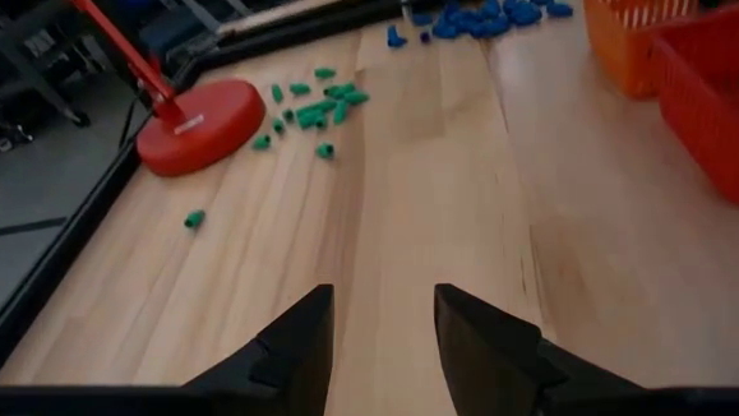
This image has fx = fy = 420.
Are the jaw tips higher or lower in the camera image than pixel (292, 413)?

higher

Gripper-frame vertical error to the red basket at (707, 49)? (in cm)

up: 7.6cm

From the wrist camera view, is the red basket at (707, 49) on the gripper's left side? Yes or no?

no

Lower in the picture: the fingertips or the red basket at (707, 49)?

the fingertips

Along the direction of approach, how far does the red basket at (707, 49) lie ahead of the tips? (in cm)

18.0cm

